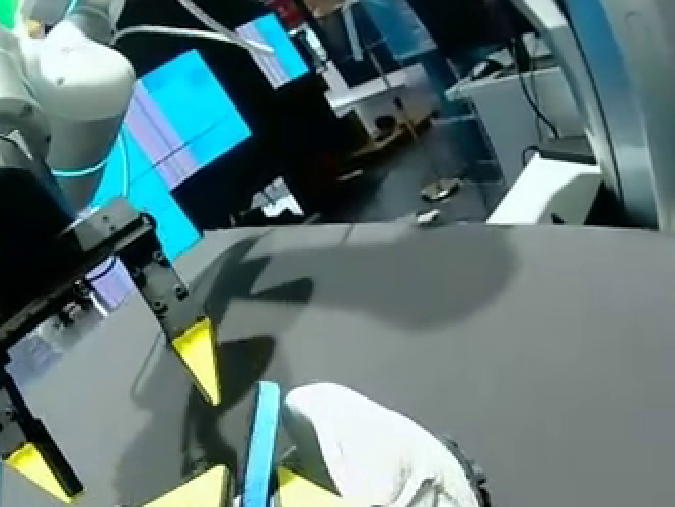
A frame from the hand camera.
[request] Find which of the spot at (228, 218) and the spot at (256, 236) lies farther from the camera.
[reply] the spot at (228, 218)
[request] Tell which is farther away: the spot at (605, 90) or the spot at (187, 469).
[reply] the spot at (605, 90)
[request] Order the spot at (148, 497) and the spot at (528, 149) by distance to the camera: which is closest?
[reply] the spot at (148, 497)
[request] I'd like to know the distance between the spot at (228, 218) and the spot at (240, 100). I need it in millimetres.
[reply] approximately 709mm
[request] Between the spot at (148, 497) and the spot at (528, 149), what's the distance, in millimetres?
[reply] approximately 1119mm
